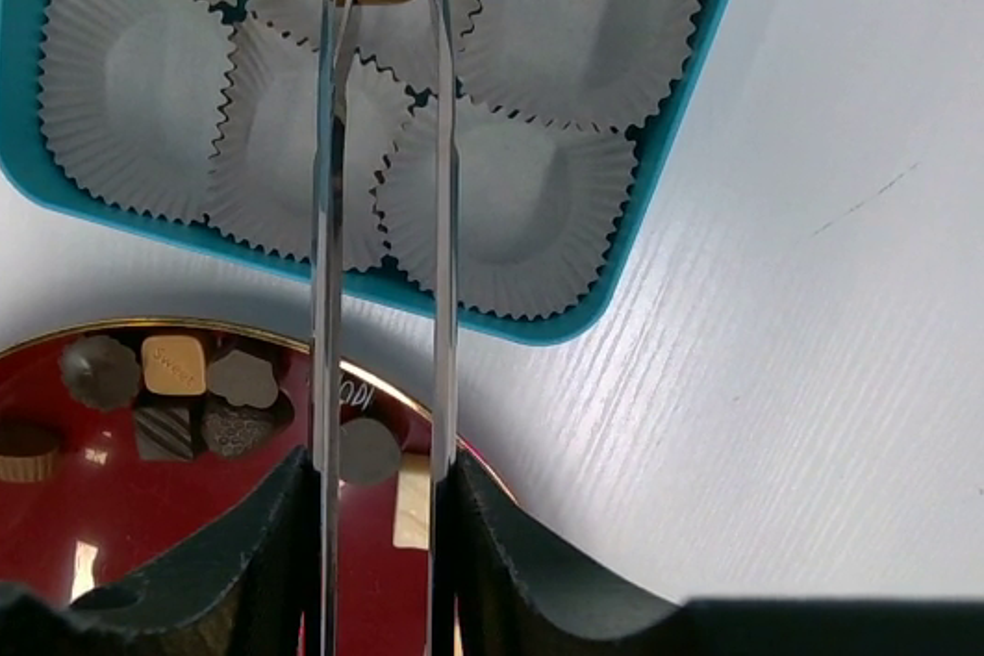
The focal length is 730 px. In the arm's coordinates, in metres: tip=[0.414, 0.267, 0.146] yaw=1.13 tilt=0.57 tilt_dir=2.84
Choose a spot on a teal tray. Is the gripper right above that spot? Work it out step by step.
Teal tray: pixel (17, 50)
Going straight down, the gripper lands at: (417, 317)
Offset right in the image ≈ -0.112 m
Offset up in the image ≈ 0.087 m
Image right, in the arm's axes = (cos(yaw), sin(yaw)) = (cos(1.13), sin(1.13)) = (0.427, 0.904)
Image up, in the arm's axes = (-sin(yaw), cos(yaw)) = (-0.904, 0.427)
Move = offset right × image right + offset up × image up = -0.112 × (0.427, 0.904) + 0.087 × (-0.904, 0.427) = (-0.126, -0.064) m
Goal = tip + move = (0.414, 0.267) + (-0.126, -0.064) = (0.288, 0.203) m
Distance to move = √((-0.126)² + (-0.064)²) = 0.141 m
Lined up (within 0.02 m)? 0.141 ≥ 0.02, so no
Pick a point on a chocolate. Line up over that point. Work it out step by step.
Chocolate: pixel (100, 369)
Going straight down, the gripper lands at: (417, 317)
Offset right in the image ≈ -0.114 m
Offset up in the image ≈ -0.018 m
Image right, in the arm's axes = (cos(yaw), sin(yaw)) = (cos(1.13), sin(1.13)) = (0.427, 0.904)
Image up, in the arm's axes = (-sin(yaw), cos(yaw)) = (-0.904, 0.427)
Move = offset right × image right + offset up × image up = -0.114 × (0.427, 0.904) + (-0.018) × (-0.904, 0.427) = (-0.032, -0.111) m
Goal = tip + move = (0.414, 0.267) + (-0.032, -0.111) = (0.382, 0.156) m
Distance to move = √((-0.032)² + (-0.111)²) = 0.116 m
Lined up before moving (within 0.02 m)? 0.116 ≥ 0.02, so no
